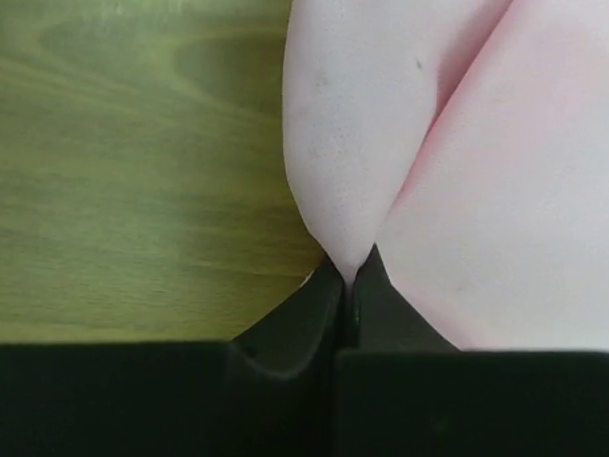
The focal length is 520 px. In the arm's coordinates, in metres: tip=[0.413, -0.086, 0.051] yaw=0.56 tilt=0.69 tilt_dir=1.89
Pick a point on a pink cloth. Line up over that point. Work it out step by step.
Pink cloth: pixel (542, 79)
Spot straight below the gripper: (339, 222)
Error right in the image: about 0.071 m
Error up in the image: about 0.047 m
Image right, in the arm's axes = (cos(yaw), sin(yaw)) = (cos(0.56), sin(0.56)) = (0.847, 0.531)
Image up, in the arm's axes = (-sin(yaw), cos(yaw)) = (-0.531, 0.847)
Move = error right * image right + error up * image up = 0.071 * (0.847, 0.531) + 0.047 * (-0.531, 0.847) = (0.035, 0.078) m
New position = tip + move = (0.413, -0.086) + (0.035, 0.078) = (0.448, -0.008) m
Distance to move = sqrt(0.035^2 + 0.078^2) = 0.085 m
Lined up to begin with (within 0.02 m)? 0.085 >= 0.02, so no
